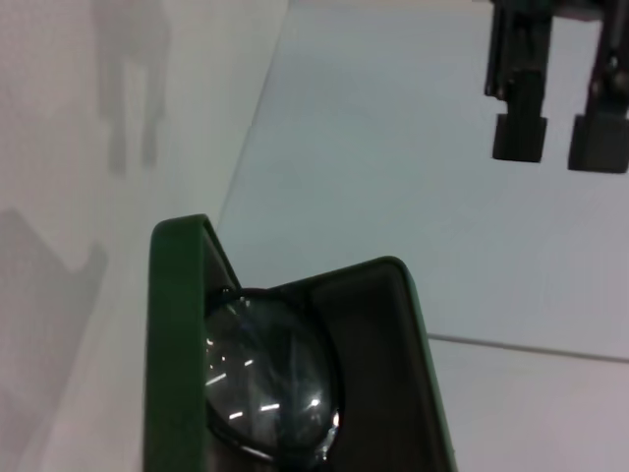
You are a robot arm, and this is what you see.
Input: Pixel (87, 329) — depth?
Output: roughly 28 cm
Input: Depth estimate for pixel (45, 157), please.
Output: roughly 23 cm
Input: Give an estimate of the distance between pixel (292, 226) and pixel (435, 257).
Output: roughly 12 cm
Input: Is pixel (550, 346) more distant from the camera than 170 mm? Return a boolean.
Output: true
